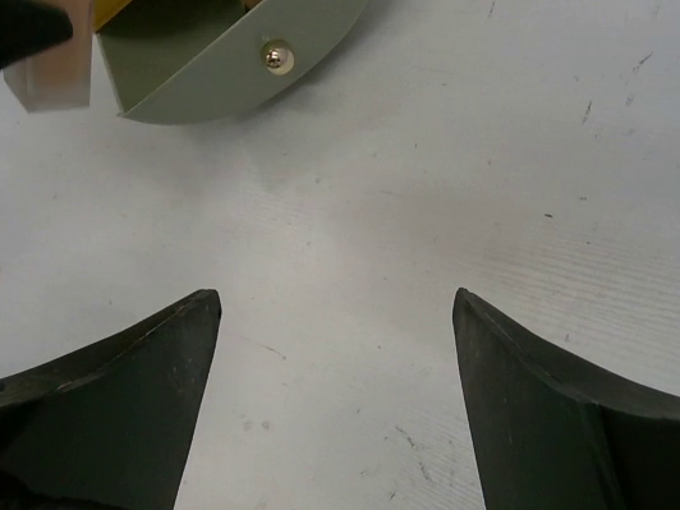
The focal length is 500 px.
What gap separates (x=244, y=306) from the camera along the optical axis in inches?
15.05

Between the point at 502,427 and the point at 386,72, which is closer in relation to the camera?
the point at 502,427

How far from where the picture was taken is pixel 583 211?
29.1 cm

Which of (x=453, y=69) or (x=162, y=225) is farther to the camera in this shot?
(x=162, y=225)

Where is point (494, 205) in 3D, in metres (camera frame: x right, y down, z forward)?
(0.098, -0.032, 0.315)

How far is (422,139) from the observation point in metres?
0.346

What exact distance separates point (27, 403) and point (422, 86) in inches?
13.14

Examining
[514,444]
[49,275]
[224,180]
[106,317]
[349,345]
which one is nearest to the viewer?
[514,444]

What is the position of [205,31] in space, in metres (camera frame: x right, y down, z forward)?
(-0.114, -0.189, 0.422)

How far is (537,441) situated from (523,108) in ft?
0.924

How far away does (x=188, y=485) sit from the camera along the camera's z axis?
372 millimetres

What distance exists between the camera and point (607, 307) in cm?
27.6

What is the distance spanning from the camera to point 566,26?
0.317 metres

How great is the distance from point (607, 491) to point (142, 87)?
381 millimetres

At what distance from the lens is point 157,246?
1.423 feet

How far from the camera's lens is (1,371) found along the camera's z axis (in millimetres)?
489

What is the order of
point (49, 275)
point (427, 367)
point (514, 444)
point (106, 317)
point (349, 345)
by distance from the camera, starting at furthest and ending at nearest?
point (49, 275), point (106, 317), point (349, 345), point (427, 367), point (514, 444)

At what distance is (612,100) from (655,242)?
0.091m

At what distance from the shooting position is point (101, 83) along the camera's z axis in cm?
51.2

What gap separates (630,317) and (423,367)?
12.2 centimetres

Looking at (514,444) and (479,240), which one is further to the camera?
(479,240)

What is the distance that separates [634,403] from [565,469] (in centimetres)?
1.4

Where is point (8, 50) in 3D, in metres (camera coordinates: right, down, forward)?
(-0.143, -0.089, 0.218)
